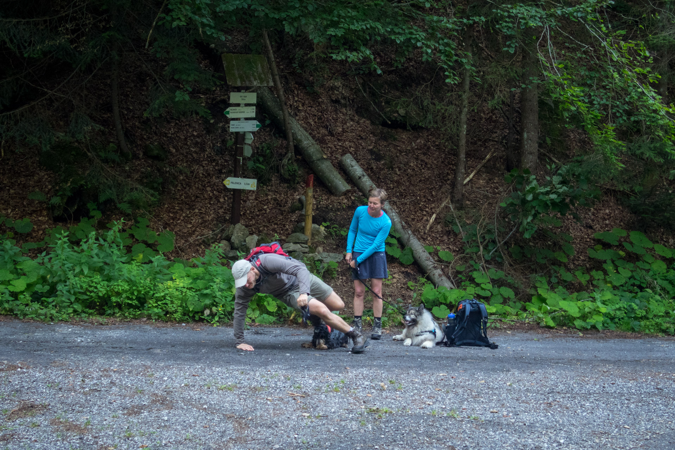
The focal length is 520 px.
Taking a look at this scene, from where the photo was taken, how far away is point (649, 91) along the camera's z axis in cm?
854

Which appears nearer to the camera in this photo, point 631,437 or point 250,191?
point 631,437

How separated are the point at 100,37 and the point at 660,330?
10.7 metres

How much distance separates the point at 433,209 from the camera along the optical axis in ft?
40.6

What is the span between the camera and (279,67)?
13828 mm

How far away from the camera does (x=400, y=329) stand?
784 cm

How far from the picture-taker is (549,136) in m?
13.8

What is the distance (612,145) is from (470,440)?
7.47 m

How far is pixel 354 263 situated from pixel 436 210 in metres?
5.92

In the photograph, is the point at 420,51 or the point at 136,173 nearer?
the point at 136,173

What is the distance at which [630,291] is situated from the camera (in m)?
10.7

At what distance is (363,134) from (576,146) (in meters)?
5.87

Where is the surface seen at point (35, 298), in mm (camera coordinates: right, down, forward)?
(-4195, 1018, 7172)

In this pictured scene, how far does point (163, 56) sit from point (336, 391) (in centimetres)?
745

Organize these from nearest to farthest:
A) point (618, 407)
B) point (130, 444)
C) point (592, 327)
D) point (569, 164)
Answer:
point (130, 444) → point (618, 407) → point (592, 327) → point (569, 164)

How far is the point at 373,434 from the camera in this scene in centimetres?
370

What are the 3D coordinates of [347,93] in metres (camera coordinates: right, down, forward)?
(0.27, -3.55, 13.97)

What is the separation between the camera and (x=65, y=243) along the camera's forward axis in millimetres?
7531

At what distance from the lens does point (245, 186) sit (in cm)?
950

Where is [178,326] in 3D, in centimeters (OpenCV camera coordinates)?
(-217, 138, 708)

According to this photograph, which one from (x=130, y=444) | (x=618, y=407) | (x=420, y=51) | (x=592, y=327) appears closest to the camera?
(x=130, y=444)

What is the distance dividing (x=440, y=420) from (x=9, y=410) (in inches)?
125

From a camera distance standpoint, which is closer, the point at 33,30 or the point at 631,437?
the point at 631,437
